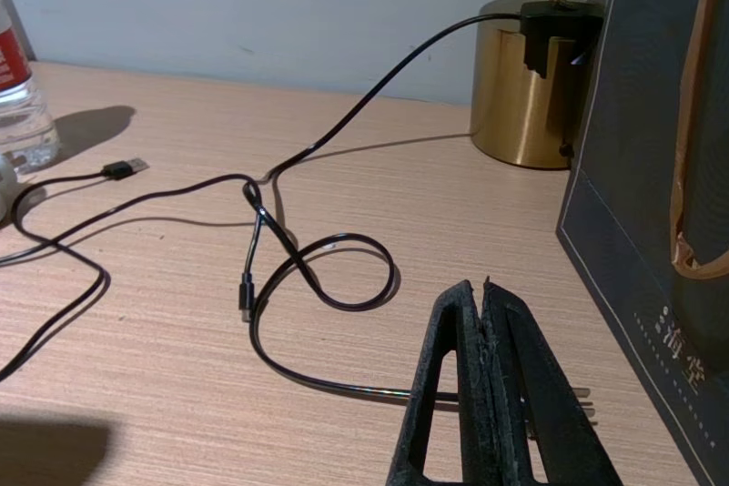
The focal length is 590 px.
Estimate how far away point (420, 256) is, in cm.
39.0
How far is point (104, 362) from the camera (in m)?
0.314
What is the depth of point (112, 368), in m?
0.311
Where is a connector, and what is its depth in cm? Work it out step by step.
Pixel: (117, 171)
Edges: (104, 174), (147, 163)
Apparent size = sqrt((147 - 104)^2 + (174 - 163)^2) = 44 px
Actual size: about 3.3 cm
Depth = focal length * actual size / apparent size = 590 * 3.3 / 44 = 44.2 cm
